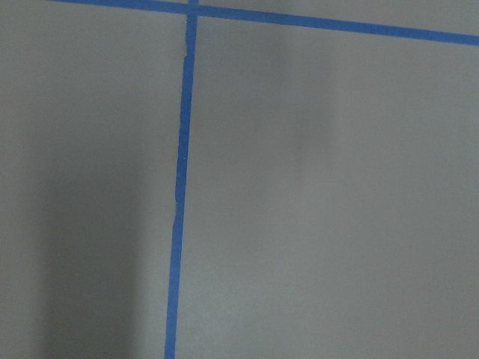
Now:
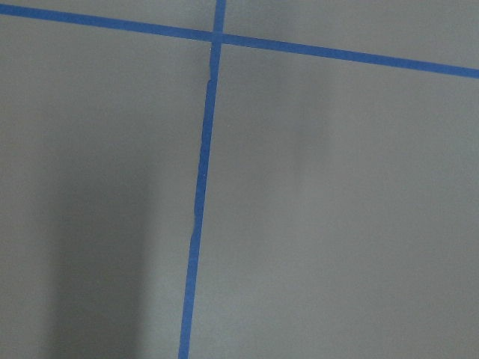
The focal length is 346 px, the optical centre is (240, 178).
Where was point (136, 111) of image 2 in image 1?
[108, 93]
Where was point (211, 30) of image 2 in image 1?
[186, 2]
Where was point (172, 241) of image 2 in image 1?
[153, 229]
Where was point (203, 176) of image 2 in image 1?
[183, 159]
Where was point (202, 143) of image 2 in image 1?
[181, 124]
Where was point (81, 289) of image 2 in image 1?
[59, 282]
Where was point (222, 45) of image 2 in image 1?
[198, 17]
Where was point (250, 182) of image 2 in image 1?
[234, 165]
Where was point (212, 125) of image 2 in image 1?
[190, 105]
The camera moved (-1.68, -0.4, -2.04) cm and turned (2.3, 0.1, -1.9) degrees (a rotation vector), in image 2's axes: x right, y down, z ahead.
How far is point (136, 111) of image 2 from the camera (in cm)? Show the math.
Match in image 1: (108, 93)
Lens distortion: small
With the camera's turn undone = (108, 93) rotated by (-2.3, -0.1, 1.9) degrees = (111, 103)
Disparity in x = 111 - 136 = -25 px
Pixels from centre = 111 - 240 = -129 px
Depth = (focal length · move right - pixels from centre · move ahead) / disparity = (346 · (-1.68) - (-129) · (-2.04)) / (-25) = (-581.28 - 263.16) / (-25) = -844.44 / (-25) = 33.8 cm
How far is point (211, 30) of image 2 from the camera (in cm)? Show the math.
Match in image 1: (186, 2)
Lens distortion: small
With the camera's turn undone = (186, 2) rotated by (-2.3, -0.1, 1.9) degrees = (192, 17)
Disparity in x = 192 - 211 = -19 px
Pixels from centre = 192 - 240 = -48 px
Depth = (focal length · move right - pixels from centre · move ahead) / disparity = (346 · (-1.68) - (-48) · (-2.04)) / (-19) = (-581.28 - 97.92) / (-19) = -679.2 / (-19) = 35.7 cm
